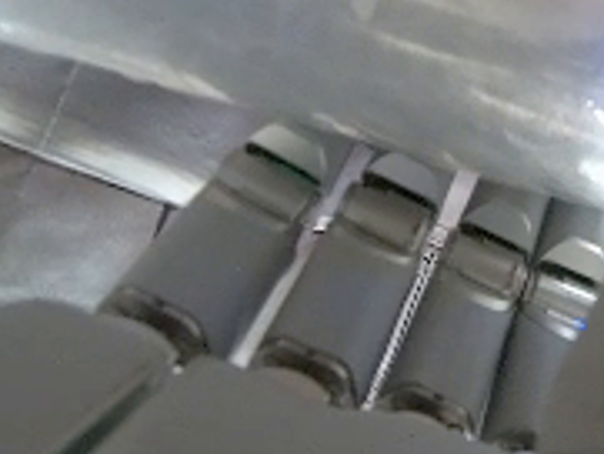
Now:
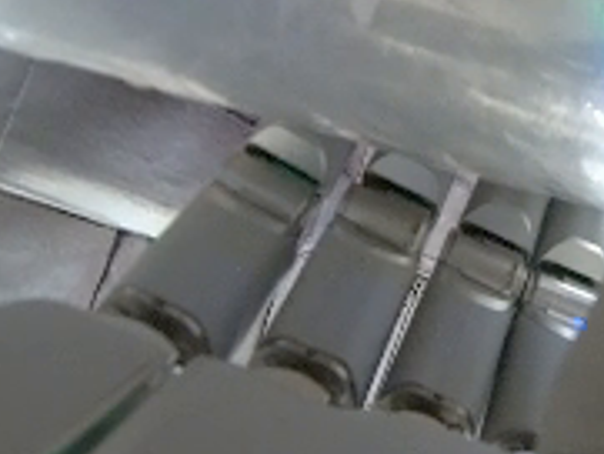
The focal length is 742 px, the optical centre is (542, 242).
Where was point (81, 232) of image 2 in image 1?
[131, 205]
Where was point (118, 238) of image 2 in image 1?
[165, 212]
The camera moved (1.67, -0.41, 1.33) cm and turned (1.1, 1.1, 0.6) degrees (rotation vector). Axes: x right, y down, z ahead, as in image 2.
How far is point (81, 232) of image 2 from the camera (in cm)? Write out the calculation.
Same point in image 1: (131, 205)
Lens distortion: small
Without the rotation = (131, 205) rotated by (-1.1, -1.1, -0.6) degrees = (112, 223)
Shift in x = 112 - 81 = 31 px
Pixels from centre = 112 - 542 = -430 px
Depth = (focal length · move right - pixels from centre · move ahead) / shift = (742 · 1.67 - (-430) · 1.33) / 31 = (1239.14 - (-571.9)) / 31 = 1811.04 / 31 = 58.4 cm
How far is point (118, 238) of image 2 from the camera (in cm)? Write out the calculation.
Same point in image 1: (165, 212)
Lens distortion: small
Without the rotation = (165, 212) rotated by (-1.1, -1.1, -0.6) degrees = (147, 230)
Shift in x = 147 - 118 = 29 px
Pixels from centre = 147 - 542 = -395 px
Depth = (focal length · move right - pixels from centre · move ahead) / shift = (742 · 1.67 - (-395) · 1.33) / 29 = (1239.14 - (-525.35)) / 29 = 1764.49 / 29 = 60.8 cm
